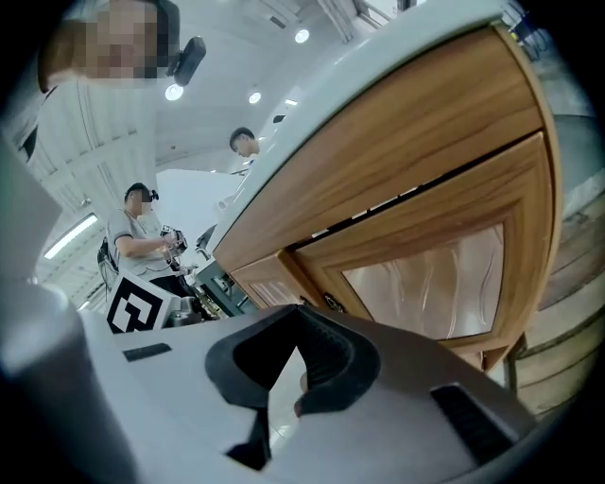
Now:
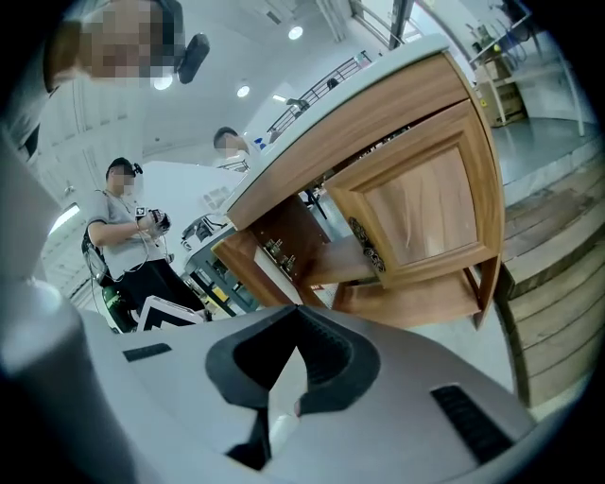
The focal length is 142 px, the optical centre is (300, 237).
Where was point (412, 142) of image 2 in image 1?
[421, 221]
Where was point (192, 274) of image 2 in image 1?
[202, 286]
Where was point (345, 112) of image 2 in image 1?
[299, 169]
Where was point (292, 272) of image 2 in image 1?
hidden
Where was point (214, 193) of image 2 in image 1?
[228, 200]
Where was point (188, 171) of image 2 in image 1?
[203, 178]
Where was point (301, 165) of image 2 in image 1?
[260, 234]
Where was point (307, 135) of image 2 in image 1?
[258, 201]
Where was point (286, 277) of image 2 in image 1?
hidden
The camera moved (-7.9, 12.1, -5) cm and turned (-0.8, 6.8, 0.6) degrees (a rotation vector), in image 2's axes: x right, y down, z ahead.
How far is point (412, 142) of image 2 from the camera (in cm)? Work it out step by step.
Match in image 1: (421, 221)
Lens distortion: too large to triangulate
Estimated depth ~ 14.8 cm
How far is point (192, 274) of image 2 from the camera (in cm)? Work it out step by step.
Match in image 1: (202, 286)
Lens distortion: too large to triangulate
Estimated depth ~ 121.3 cm
